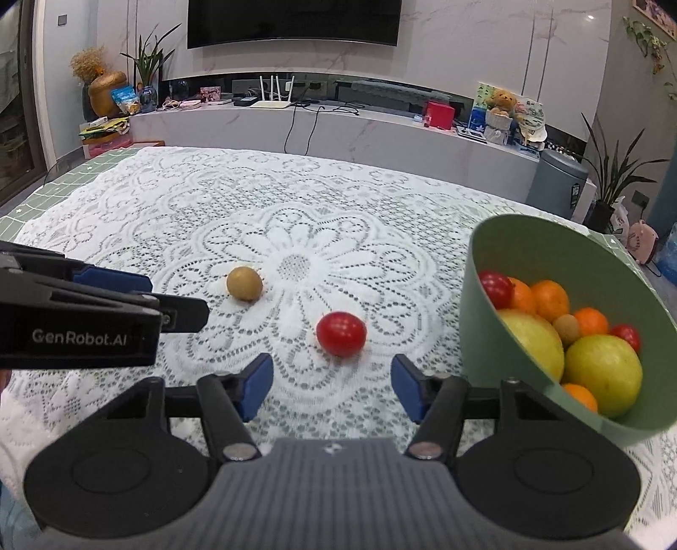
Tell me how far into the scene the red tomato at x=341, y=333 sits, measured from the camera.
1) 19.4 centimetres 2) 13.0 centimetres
1) 19.4 centimetres
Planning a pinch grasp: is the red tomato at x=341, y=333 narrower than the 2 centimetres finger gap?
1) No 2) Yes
1) No
